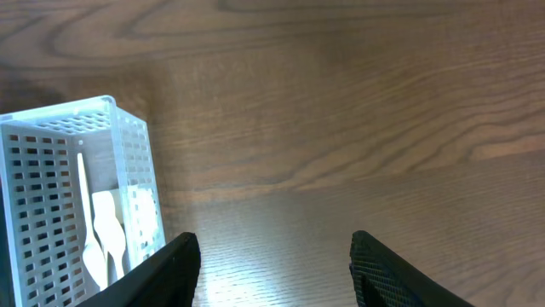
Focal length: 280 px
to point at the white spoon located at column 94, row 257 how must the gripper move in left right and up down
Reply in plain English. 22.0 cm to the left and 18.9 cm down, roughly.
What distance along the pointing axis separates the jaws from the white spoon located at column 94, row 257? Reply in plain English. Approx. 18.2 cm.
